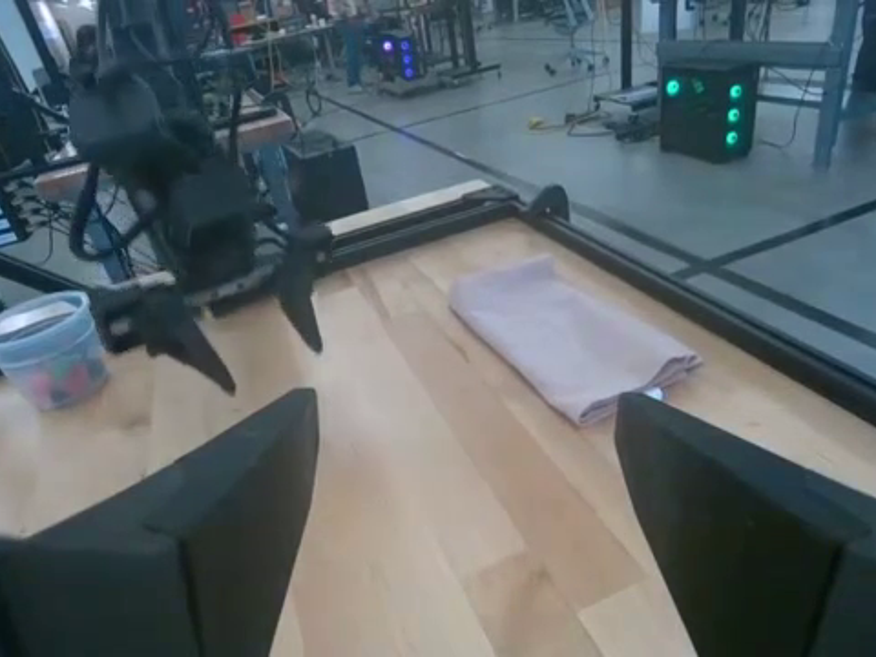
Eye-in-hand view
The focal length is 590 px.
- Robot self-check: advance 680 millimetres in gripper direction; still short of the cloth located at (584,349)? True or false?
- false
- How far across, left or right, is the cloth located at (584,349) from the jaws?
- 127 millimetres to the right
